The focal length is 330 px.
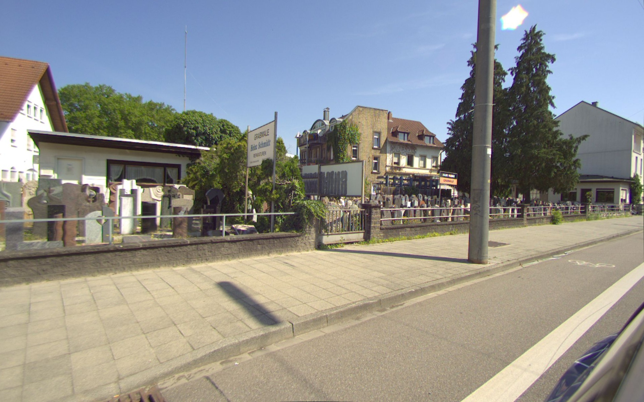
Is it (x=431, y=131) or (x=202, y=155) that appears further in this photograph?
(x=431, y=131)

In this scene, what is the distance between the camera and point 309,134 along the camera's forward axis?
44.3 meters

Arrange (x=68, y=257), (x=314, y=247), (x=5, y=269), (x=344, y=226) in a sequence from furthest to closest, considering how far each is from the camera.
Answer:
(x=344, y=226) → (x=314, y=247) → (x=68, y=257) → (x=5, y=269)

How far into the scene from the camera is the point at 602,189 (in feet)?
134

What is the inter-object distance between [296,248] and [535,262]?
5.59 m

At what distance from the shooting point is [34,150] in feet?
42.7

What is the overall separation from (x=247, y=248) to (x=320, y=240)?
2019 mm

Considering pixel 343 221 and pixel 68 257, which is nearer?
pixel 68 257

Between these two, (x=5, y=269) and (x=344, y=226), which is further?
(x=344, y=226)

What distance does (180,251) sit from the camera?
5.75 meters

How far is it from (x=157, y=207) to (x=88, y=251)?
403 centimetres

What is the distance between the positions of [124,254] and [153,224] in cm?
255

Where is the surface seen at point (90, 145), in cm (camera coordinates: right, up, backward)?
(-960, 208, -1404)

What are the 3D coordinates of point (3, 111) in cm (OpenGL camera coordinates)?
(-2418, 635, -2564)

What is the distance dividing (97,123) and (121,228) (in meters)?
75.7

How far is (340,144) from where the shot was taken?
40640 millimetres

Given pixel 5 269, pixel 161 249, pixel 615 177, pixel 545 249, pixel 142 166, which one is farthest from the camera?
pixel 615 177

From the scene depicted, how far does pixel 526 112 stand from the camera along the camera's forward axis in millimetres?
27926

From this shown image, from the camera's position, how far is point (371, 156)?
4544 centimetres

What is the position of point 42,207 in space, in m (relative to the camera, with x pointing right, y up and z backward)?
(-6.01, -0.23, -7.29)

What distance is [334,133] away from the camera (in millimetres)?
40496

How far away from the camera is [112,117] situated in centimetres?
6990

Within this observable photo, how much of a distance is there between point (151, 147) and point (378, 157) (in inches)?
1275
